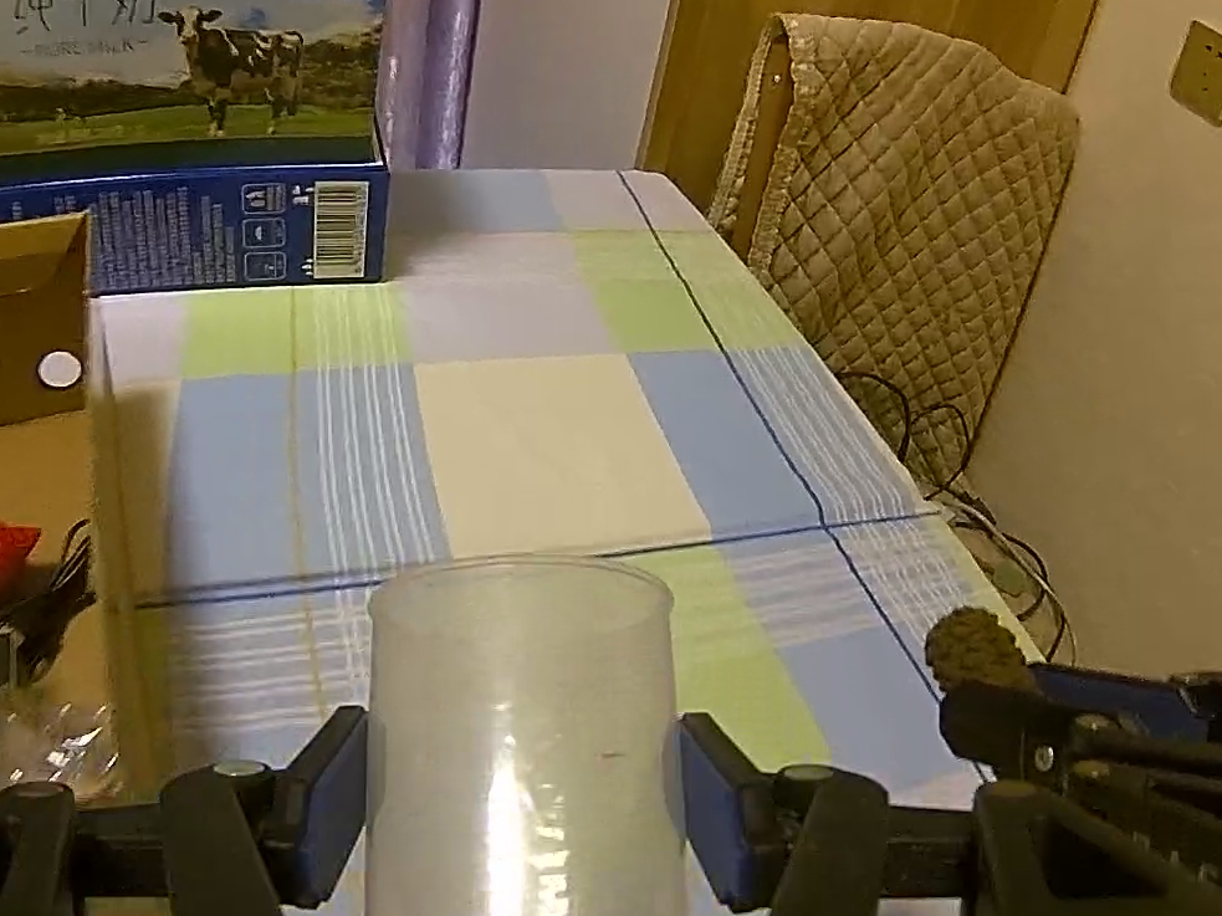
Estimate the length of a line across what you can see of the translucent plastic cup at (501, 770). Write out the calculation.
Real size ≈ 4.2 cm
Endpoints: (369, 770), (668, 770)
Apparent size = 668 - 369 = 299 px
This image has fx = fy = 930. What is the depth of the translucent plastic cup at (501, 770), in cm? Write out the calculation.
Distance from the camera = focal length · real size / apparent size = 930 · 4.2 / 299 = 13.1 cm
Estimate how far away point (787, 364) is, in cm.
64.1
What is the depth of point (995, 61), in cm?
77.9
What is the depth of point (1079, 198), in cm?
88.2
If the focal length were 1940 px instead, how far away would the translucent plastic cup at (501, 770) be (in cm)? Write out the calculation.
Distance from the camera = focal length · real size / apparent size = 1940 · 4.2 / 299 = 27.3 cm
